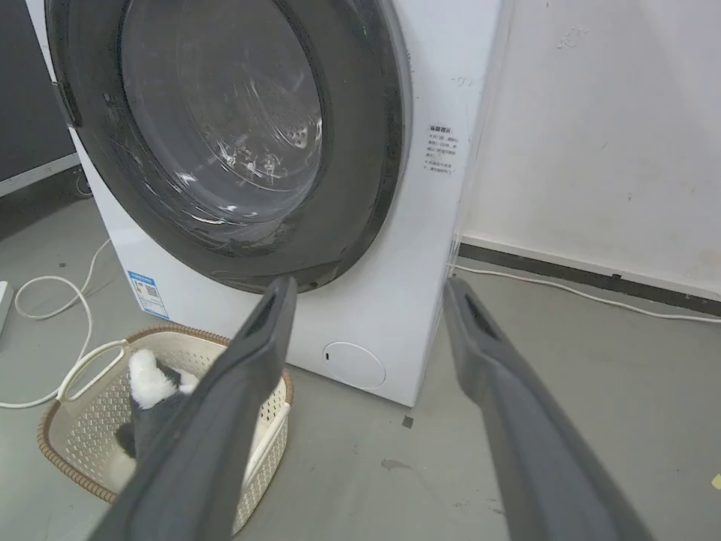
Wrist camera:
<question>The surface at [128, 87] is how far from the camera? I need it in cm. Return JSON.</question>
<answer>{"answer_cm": 48.8}</answer>
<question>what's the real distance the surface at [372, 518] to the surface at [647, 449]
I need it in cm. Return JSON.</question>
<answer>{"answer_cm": 48.1}</answer>
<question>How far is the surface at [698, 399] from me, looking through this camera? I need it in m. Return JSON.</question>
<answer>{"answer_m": 0.690}</answer>
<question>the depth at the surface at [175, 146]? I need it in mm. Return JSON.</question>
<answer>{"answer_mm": 540}</answer>
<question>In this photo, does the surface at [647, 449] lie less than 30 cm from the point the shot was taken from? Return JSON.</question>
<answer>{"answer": false}</answer>
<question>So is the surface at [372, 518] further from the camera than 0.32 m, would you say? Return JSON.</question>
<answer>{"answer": true}</answer>
